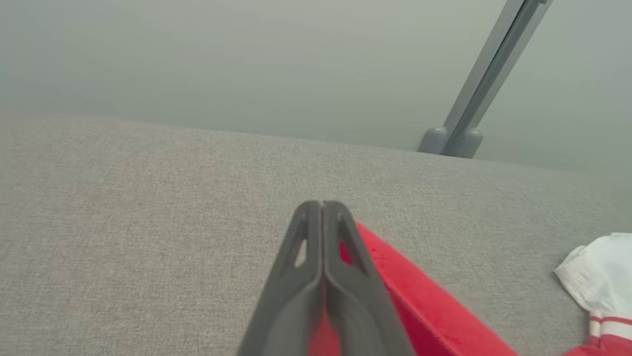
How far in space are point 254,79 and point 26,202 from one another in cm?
38.7

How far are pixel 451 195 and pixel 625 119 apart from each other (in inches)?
24.91

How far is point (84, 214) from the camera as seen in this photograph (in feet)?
0.848

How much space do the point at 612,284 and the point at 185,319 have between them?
0.286 metres

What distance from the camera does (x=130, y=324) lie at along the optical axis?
0.209 m

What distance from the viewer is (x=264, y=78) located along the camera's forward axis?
23.60 inches

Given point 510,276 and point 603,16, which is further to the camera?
point 603,16

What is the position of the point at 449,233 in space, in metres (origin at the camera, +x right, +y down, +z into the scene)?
(0.103, 0.042, 0.307)

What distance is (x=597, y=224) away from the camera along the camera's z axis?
36.5 cm

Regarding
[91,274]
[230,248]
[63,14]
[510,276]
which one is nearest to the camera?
[91,274]

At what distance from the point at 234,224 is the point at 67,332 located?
109mm

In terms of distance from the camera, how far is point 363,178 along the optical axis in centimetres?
34.3

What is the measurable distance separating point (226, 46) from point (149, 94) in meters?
0.135

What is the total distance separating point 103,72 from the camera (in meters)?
0.560

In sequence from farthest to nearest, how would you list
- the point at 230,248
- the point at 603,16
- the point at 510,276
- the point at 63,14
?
the point at 603,16 → the point at 63,14 → the point at 510,276 → the point at 230,248

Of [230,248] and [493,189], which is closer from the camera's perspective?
[230,248]

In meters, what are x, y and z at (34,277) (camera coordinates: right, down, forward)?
(-0.151, 0.054, 0.219)

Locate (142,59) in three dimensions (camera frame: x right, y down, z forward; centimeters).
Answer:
(-23.3, -16.0, 55.5)

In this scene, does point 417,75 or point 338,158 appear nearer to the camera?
point 338,158

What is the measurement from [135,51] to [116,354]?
45.6 cm

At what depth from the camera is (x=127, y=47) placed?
0.542 metres

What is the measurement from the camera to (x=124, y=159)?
30.6 centimetres

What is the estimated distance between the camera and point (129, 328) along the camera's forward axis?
207 mm
